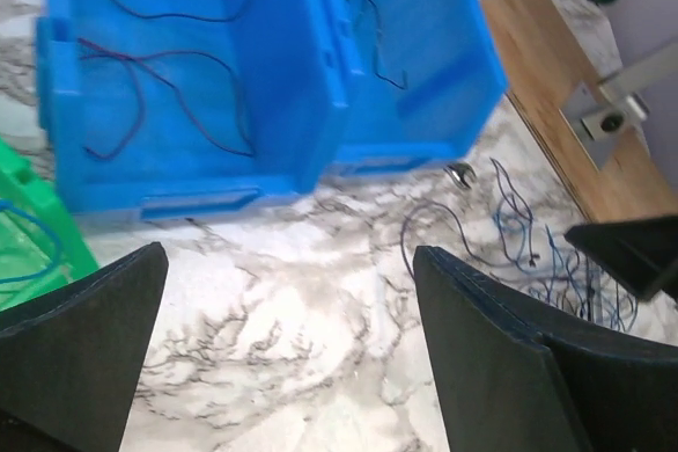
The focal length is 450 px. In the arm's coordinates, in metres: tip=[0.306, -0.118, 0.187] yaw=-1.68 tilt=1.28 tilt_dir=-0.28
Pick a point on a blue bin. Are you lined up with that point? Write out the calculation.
Blue bin: at (292, 73)
Where the gripper would land, going straight down: (167, 314)
Gap right in the image ≈ 0.043 m
Gap up in the image ≈ 0.145 m
Image right, in the arm's axes = (cos(yaw), sin(yaw)) = (cos(-1.68), sin(-1.68)) = (-0.109, -0.994)
Image up, in the arm's axes = (-sin(yaw), cos(yaw)) = (0.994, -0.109)
Move = gap right * image right + gap up * image up = 0.043 * (-0.109, -0.994) + 0.145 * (0.994, -0.109) = (0.139, -0.059) m
Goal = tip + move = (0.306, -0.118) + (0.139, -0.059) = (0.445, -0.177) m
Distance to move = sqrt(0.139^2 + (-0.059)^2) = 0.151 m
Lined up (within 0.02 m)? 0.151 >= 0.02, so no
